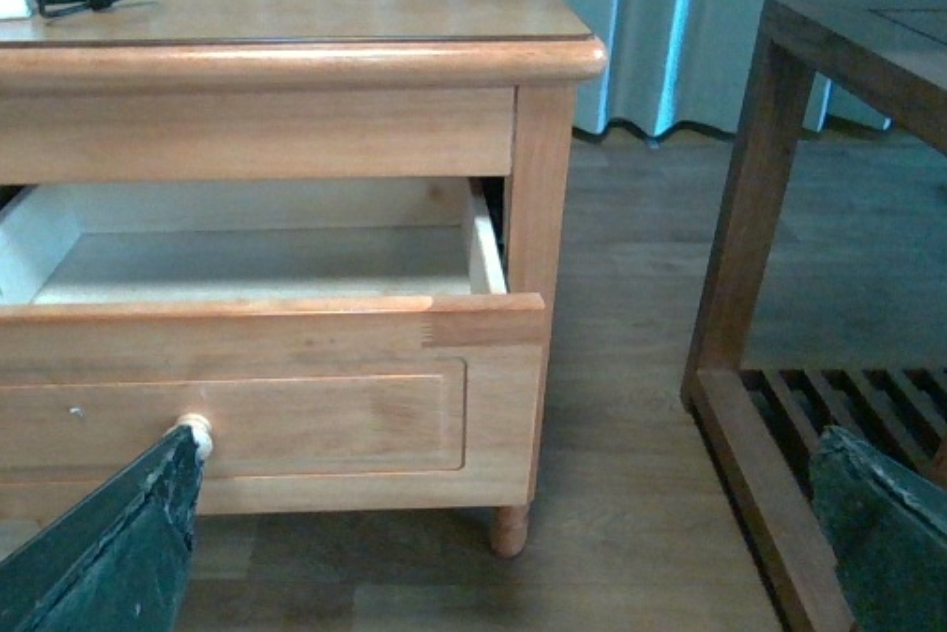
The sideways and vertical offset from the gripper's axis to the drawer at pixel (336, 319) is 55 millimetres left and 133 millimetres down.
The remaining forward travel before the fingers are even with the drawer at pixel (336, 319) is 232 millimetres.
